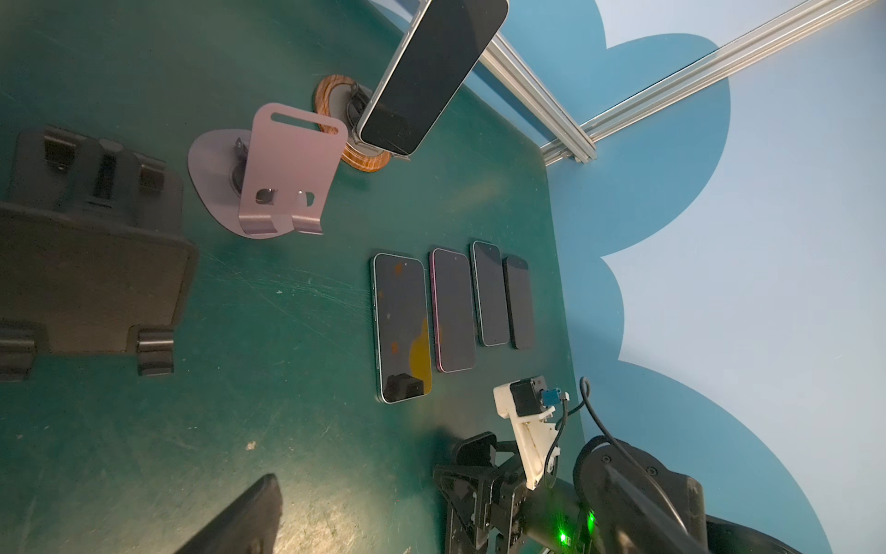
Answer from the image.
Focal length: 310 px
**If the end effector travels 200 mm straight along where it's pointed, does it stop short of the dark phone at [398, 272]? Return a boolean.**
True

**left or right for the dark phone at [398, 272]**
Left

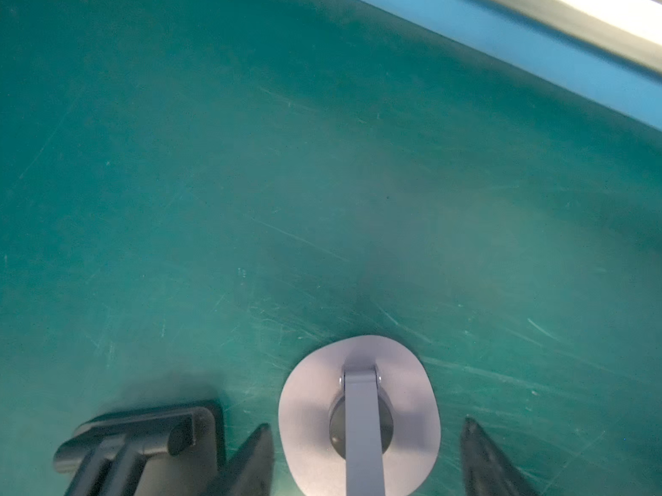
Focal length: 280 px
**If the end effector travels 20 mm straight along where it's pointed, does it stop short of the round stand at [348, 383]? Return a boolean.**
True

